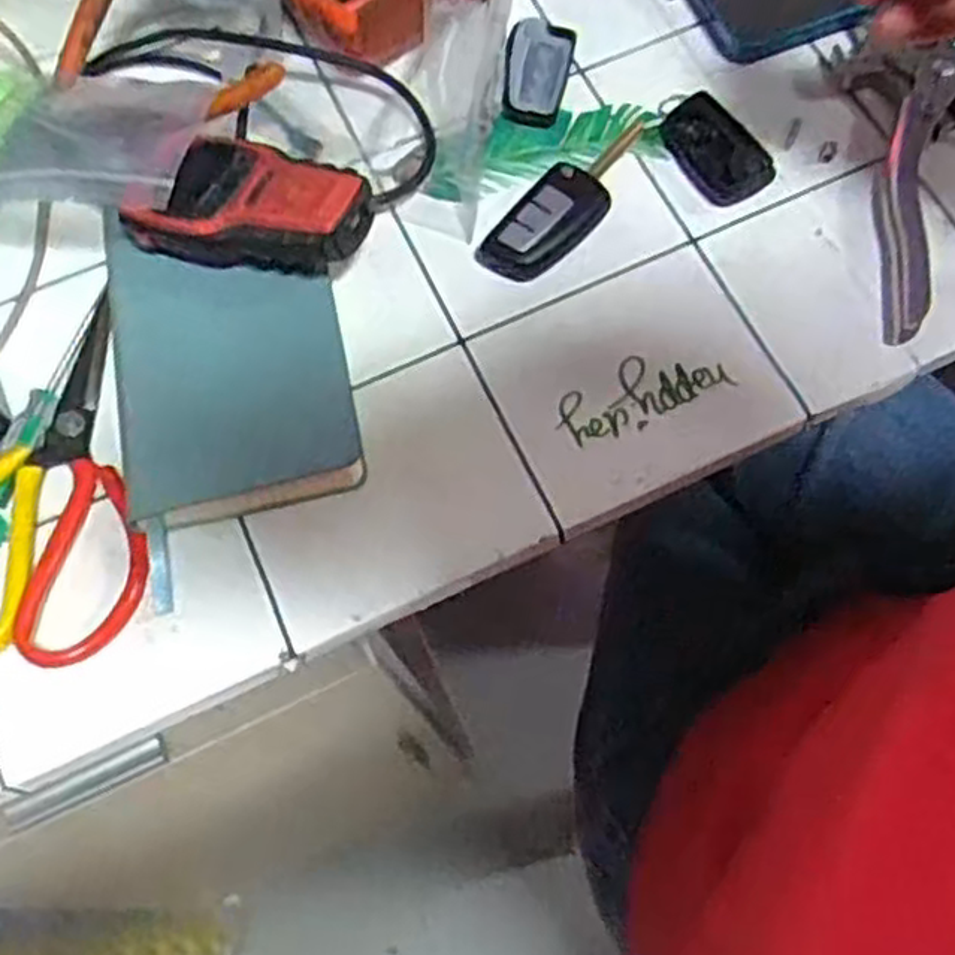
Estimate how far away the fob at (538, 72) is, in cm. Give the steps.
Endpoints: (546, 20), (515, 123)
Real size ≈ 5.5 cm
Apparent size = √((546 - 515)² + (123 - 20)²) = 108 px
Focal length ≈ 980 px
Depth = focal length · real size / apparent size = 980 · 5.5 / 108 = 49.9 cm
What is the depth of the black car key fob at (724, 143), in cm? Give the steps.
Endpoints: (672, 107), (755, 195)
Real size ≈ 5.9 cm
Apparent size = √((755 - 672)² + (195 - 107)²) = 121 px
Depth = focal length · real size / apparent size = 980 · 5.9 / 121 = 47.8 cm
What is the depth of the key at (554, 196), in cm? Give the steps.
Endpoints: (643, 118), (490, 272)
Real size ≈ 10.4 cm
Apparent size = √((643 - 490)² + (272 - 118)²) = 217 px
Depth = focal length · real size / apparent size = 980 · 10.4 / 217 = 47.0 cm
